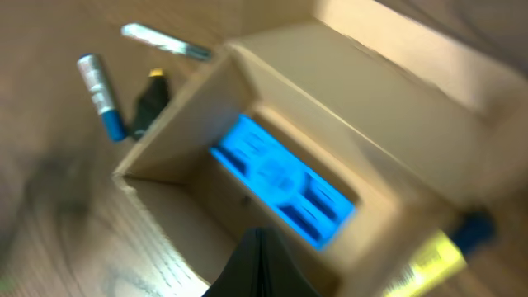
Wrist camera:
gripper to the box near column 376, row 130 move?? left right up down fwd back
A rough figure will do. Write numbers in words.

Right eight centimetres, up one centimetre and forward ten centimetres

